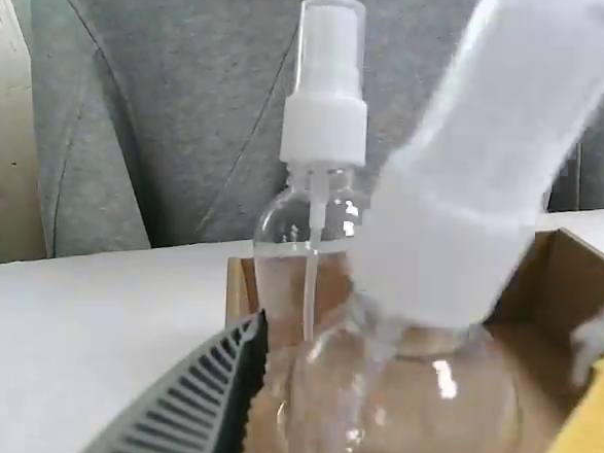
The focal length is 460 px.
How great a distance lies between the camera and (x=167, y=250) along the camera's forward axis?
0.966 feet

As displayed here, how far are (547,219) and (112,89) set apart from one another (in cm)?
31.4

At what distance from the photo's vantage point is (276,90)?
0.995 ft

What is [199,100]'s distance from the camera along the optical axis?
307 mm

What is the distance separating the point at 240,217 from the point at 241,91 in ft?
0.304

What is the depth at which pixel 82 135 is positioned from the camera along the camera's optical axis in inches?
11.97

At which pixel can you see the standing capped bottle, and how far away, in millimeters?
[320,227], 128 millimeters

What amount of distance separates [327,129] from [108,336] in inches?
6.39

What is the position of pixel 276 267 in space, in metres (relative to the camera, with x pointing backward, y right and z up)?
(-0.137, -0.008, -0.012)

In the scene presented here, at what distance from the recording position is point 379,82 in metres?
0.295

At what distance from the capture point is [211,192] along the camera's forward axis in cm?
33.8

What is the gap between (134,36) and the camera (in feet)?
0.960

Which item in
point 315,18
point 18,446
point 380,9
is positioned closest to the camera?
point 315,18

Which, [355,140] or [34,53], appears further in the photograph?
[34,53]

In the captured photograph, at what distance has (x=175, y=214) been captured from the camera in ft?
1.148

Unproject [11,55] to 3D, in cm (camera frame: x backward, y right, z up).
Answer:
(-96.0, -59.6, 35.2)

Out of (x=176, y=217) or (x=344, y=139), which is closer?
(x=344, y=139)

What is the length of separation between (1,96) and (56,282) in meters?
0.839

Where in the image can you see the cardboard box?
[582, 277]
